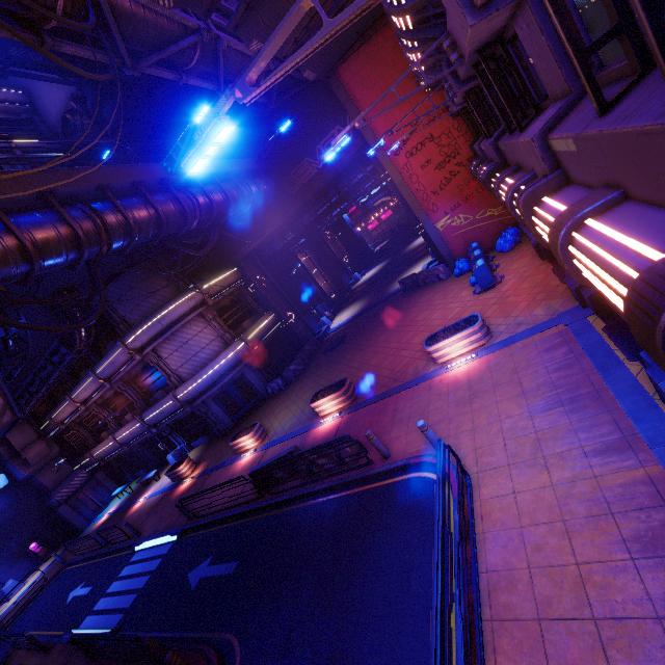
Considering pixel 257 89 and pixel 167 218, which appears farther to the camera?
pixel 167 218

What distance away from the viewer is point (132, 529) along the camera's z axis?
18125mm

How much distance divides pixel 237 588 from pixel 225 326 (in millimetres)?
17018

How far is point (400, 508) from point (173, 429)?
74.0ft

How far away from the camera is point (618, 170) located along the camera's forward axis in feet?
9.23

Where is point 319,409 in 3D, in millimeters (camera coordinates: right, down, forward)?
(-594, 3543, 15219)

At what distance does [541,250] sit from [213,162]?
16.1 metres

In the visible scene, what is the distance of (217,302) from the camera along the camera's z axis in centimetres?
2491

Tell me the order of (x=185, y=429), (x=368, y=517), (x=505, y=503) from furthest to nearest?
(x=185, y=429) > (x=368, y=517) > (x=505, y=503)

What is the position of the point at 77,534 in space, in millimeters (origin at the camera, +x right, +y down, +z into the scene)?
(-21673, 17171, 28250)

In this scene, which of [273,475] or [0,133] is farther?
[0,133]

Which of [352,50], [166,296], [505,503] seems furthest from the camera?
[166,296]

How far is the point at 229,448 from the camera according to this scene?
20.6 metres

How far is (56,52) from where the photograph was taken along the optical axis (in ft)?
45.7

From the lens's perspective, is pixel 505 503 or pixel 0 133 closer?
pixel 505 503

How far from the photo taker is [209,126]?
3336mm

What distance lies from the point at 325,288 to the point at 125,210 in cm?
2515

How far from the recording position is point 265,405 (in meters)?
23.1

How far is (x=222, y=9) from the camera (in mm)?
13961

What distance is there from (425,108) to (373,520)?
18399 millimetres

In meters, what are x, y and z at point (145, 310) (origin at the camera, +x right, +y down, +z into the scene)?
(-12.03, -1.44, 21.44)

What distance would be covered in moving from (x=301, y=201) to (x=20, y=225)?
15993 mm

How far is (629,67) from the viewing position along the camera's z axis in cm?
296
